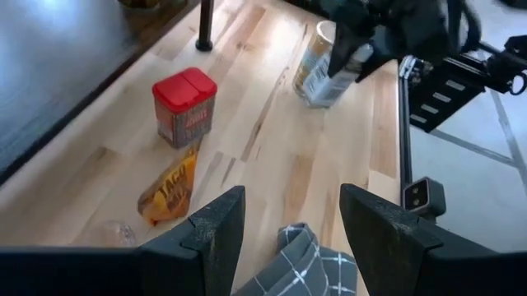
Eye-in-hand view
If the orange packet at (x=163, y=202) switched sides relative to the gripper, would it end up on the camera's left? no
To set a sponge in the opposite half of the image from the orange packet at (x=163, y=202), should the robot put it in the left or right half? right
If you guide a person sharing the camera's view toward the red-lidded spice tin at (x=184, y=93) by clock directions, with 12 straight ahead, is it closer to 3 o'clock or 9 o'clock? 9 o'clock
